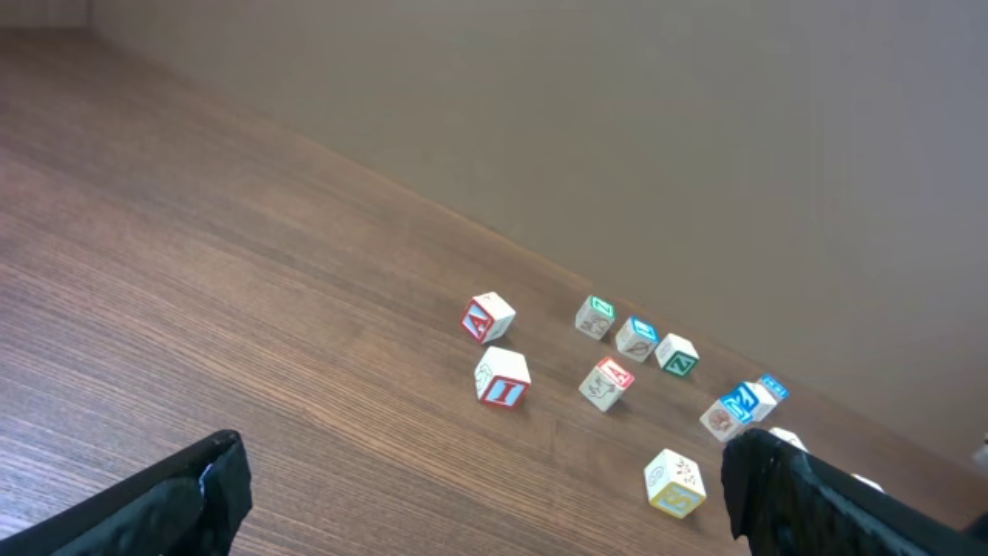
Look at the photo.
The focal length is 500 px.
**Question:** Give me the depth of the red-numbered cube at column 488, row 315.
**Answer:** Looks like 0.413m.

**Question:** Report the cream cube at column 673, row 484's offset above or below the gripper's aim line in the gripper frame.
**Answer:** 0.207m down in the wrist view.

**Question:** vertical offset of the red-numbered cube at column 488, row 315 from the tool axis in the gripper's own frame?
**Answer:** The gripper should go 0.136m down.

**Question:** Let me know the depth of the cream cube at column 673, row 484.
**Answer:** Approximately 0.345m.

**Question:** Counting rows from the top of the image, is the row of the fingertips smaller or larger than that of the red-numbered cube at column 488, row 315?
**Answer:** The row number is larger for the fingertips.

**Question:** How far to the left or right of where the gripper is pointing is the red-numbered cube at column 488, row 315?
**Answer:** 0.006m left, roughly.

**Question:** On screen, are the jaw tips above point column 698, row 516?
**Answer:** Yes.

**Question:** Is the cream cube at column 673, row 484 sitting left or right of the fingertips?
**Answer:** Looks like right.

